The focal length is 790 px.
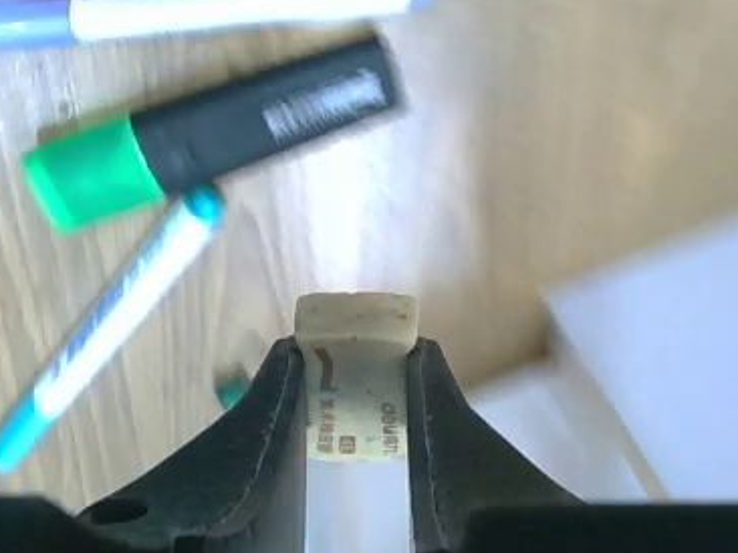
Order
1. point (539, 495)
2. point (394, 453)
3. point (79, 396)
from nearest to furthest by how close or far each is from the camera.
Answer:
point (539, 495), point (394, 453), point (79, 396)

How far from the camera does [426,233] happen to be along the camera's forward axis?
0.260 m

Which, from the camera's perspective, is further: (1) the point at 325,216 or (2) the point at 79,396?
(2) the point at 79,396

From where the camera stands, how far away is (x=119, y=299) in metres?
0.248

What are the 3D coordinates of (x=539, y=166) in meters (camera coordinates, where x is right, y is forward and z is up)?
(0.055, 0.253, 0.036)

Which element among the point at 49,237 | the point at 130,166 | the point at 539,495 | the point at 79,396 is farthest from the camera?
the point at 79,396

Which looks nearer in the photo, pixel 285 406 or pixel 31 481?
pixel 285 406

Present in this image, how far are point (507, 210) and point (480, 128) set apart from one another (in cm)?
3.1

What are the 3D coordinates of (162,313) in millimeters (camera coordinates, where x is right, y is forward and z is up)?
(-67, 261, -12)

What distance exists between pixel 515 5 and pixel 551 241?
0.081 metres

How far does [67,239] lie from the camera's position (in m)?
0.243

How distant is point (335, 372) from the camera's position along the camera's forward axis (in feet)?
0.457

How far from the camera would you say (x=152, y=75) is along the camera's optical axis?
222mm

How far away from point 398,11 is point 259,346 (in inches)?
4.79

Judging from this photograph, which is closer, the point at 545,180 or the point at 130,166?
the point at 130,166

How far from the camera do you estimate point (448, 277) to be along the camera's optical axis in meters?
0.269

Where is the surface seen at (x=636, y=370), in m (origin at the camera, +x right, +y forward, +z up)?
(0.081, 0.237, -0.028)

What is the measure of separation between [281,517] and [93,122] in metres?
0.172

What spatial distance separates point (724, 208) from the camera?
0.271m

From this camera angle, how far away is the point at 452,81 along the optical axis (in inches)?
9.25

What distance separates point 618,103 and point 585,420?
0.101 metres

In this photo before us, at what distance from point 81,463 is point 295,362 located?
0.620 feet

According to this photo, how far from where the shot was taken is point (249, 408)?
0.355 feet
